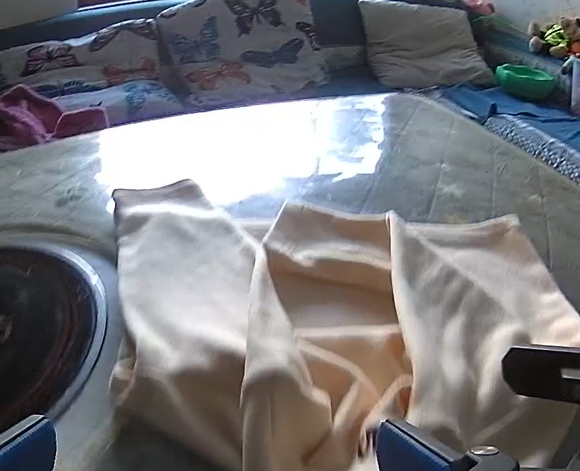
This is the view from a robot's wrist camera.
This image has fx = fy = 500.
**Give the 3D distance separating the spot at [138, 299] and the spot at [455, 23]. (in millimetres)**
2338

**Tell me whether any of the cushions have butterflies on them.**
Yes, some do.

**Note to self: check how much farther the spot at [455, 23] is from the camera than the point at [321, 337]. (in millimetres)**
1899

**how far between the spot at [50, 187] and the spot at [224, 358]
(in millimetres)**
321

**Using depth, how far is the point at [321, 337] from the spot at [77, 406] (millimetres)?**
137

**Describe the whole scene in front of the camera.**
A crumpled cream-colored cloth lies on a shiny grey surface, with a dark round object to its left and parts of a gripper at the bottom and right edges. Behind the surface are several cushions, some with a butterfly pattern, and a pinkish-purple cloth at the left. A green bowl-like container and some colorful toys are at the upper right, and bright light reflects off the surface.

